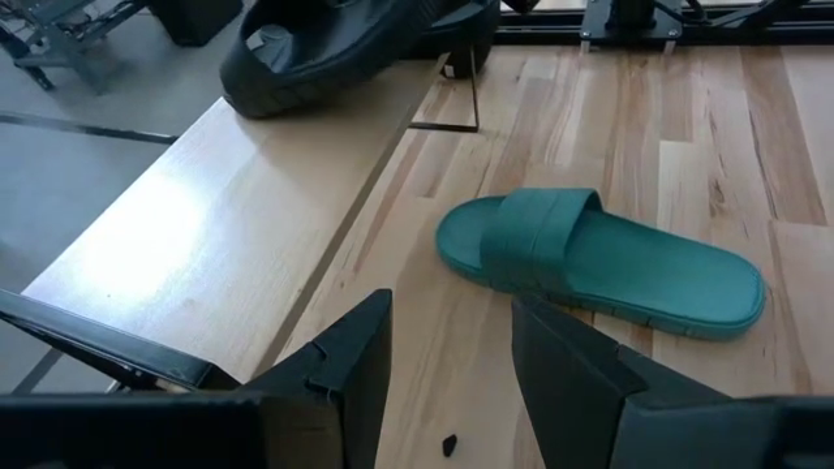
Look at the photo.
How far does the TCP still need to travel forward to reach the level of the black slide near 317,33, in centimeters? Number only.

28.0

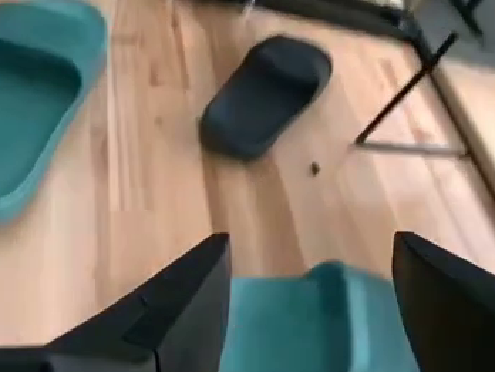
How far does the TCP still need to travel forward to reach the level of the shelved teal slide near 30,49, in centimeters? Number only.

29.6

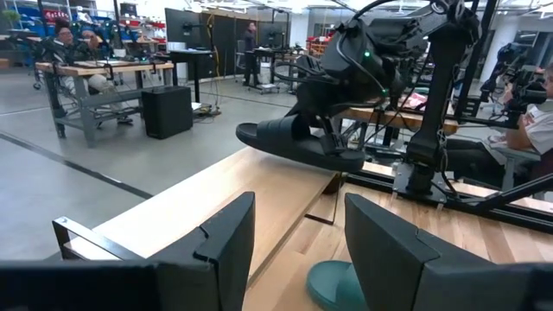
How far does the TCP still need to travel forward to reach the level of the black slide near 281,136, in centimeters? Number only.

37.7

